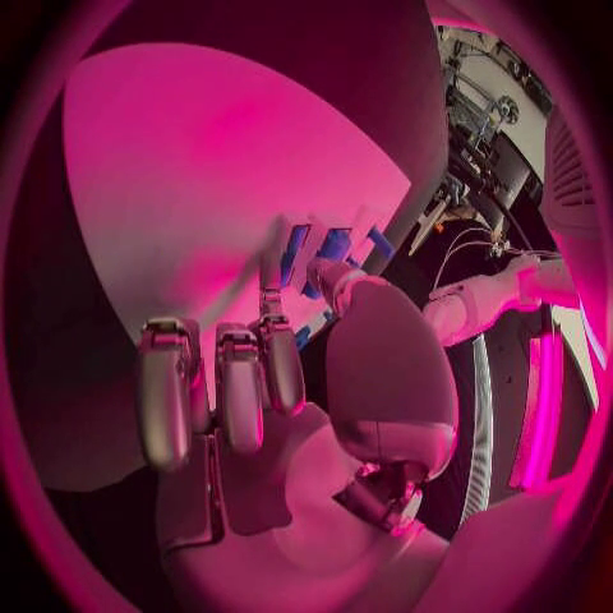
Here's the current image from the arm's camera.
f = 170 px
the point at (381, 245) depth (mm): 231
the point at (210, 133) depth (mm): 52
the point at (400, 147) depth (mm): 153
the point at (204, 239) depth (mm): 85
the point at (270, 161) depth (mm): 82
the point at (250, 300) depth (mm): 157
